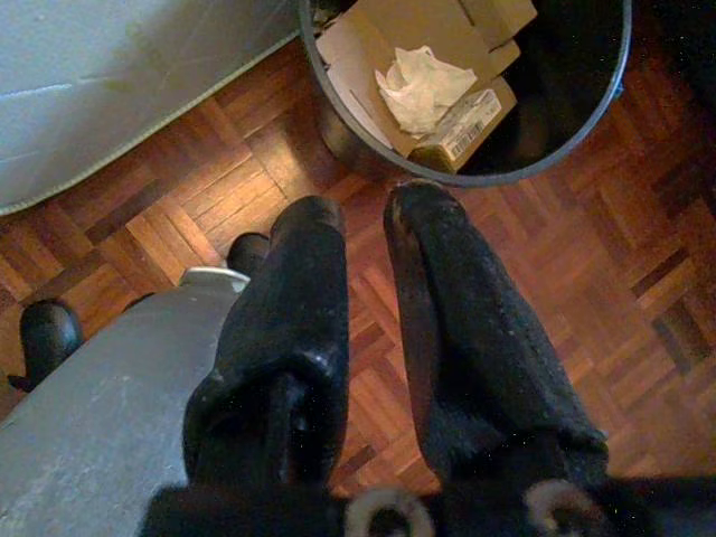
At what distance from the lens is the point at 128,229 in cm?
60.0

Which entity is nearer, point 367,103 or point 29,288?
point 367,103

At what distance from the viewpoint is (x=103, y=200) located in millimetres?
589

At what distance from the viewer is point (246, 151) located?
61.2cm

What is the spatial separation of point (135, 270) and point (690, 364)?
0.889 meters

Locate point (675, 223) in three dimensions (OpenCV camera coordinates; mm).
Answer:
(522, -65, 721)

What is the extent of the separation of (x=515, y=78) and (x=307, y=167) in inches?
11.32

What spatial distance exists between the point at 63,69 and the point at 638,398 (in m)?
0.898

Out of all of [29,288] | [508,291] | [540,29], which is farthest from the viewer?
[29,288]

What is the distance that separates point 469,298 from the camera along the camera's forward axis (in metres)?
0.060

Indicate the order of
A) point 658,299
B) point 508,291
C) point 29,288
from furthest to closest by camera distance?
1. point 658,299
2. point 29,288
3. point 508,291

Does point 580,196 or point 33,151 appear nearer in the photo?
point 33,151

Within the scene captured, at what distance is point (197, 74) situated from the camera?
0.556 m

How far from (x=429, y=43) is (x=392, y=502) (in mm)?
491

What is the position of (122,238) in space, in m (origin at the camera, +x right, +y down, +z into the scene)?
(-0.308, -0.033, 0.600)

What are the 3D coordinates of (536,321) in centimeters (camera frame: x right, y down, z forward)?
(2.6, 0.8, 6.3)

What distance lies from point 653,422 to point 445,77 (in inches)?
26.86

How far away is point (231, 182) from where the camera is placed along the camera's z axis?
0.614 metres

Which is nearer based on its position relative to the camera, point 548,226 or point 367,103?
point 367,103

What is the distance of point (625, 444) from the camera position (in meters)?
0.753

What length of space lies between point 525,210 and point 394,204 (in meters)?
0.657

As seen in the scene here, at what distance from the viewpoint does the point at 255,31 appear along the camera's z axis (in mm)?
555

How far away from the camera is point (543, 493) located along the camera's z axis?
2.18 inches
